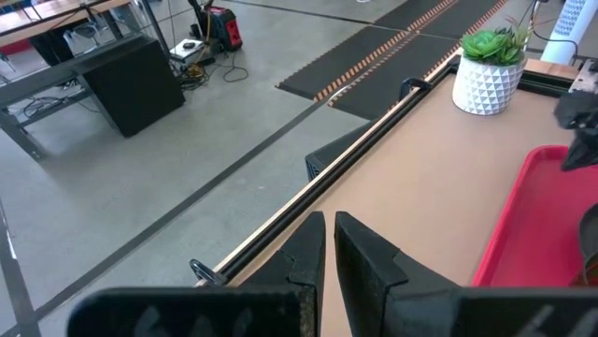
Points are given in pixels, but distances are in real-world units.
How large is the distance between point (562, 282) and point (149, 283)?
5.174 feet

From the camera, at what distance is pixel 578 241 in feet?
1.54

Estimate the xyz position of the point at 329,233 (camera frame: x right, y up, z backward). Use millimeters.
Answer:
(9, -19, -97)

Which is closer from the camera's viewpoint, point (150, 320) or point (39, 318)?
point (150, 320)

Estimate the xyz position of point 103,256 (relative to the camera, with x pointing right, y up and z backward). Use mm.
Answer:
(-1081, -457, -1634)

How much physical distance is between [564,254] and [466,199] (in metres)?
0.16

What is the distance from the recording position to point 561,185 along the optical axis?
0.54 meters

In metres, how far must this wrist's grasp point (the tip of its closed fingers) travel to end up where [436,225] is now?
0.49

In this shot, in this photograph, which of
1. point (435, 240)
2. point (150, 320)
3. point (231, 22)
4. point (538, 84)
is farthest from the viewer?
point (231, 22)

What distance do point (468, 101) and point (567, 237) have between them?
35.2 cm

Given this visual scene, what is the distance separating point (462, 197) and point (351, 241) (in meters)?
0.56

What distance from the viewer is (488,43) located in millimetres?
602

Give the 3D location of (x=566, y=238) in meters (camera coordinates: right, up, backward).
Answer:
(0.420, -0.104, -0.476)

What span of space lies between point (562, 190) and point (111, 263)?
187.1cm

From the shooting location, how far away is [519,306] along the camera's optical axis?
0.117ft

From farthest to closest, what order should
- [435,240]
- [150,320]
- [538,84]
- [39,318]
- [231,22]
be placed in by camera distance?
[231,22]
[39,318]
[538,84]
[435,240]
[150,320]

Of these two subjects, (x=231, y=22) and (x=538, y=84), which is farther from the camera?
(x=231, y=22)

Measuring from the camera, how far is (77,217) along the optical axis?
188.4 centimetres

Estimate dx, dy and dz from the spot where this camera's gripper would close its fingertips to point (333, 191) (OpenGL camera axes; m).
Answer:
(0.054, -0.020, -0.522)

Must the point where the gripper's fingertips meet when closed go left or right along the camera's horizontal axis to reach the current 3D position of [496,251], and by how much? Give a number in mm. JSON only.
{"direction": "right", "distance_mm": 295}

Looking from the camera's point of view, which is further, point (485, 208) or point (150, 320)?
point (485, 208)

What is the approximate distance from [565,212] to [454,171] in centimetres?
18.5

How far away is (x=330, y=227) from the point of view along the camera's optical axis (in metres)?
0.10

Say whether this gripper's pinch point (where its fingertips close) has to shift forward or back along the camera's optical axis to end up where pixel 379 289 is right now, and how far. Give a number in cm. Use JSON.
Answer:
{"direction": "back", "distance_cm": 4.8}

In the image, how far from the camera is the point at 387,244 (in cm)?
8.1

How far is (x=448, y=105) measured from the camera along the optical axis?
2.501 ft

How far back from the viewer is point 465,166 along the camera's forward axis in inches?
24.28
